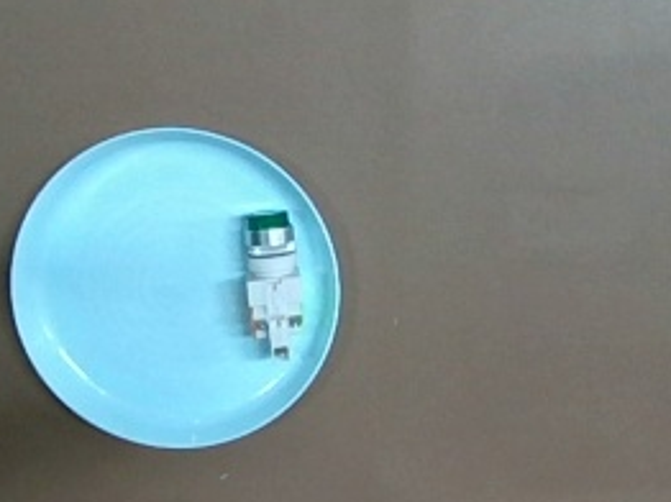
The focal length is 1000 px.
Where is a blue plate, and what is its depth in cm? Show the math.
Pixel: (126, 272)
Endpoints: (11, 288), (339, 288)
Size in the image = 339 - 11 = 328 px
Real size ≈ 18.7 cm
Distance = focal length * real size / size in the image = 1000 * 18.7 / 328 = 57.0 cm
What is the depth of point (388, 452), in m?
0.601
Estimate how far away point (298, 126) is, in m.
0.560
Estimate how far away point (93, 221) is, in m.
0.566
